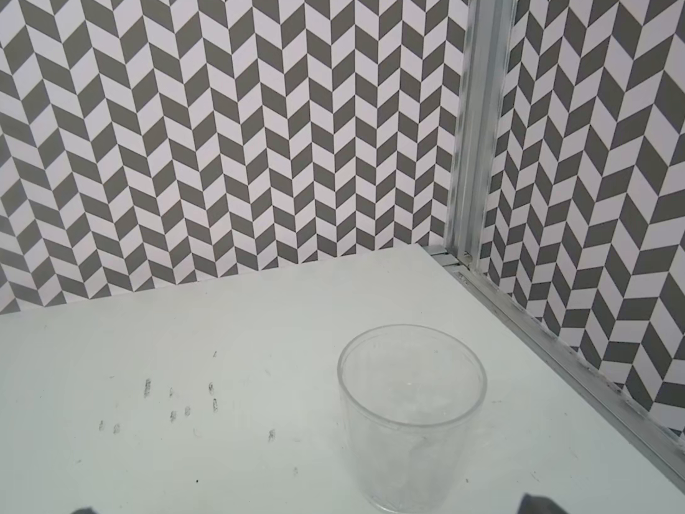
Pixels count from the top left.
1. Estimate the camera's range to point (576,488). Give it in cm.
Estimated at 26.8 cm.
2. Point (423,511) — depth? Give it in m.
Close to 0.235 m.
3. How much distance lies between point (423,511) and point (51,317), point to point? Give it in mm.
Estimated: 395 mm.
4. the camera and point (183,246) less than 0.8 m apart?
Yep
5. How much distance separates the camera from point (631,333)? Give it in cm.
Somewhere near 38.8 cm.
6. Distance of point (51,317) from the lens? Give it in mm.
I'd say 397 mm.
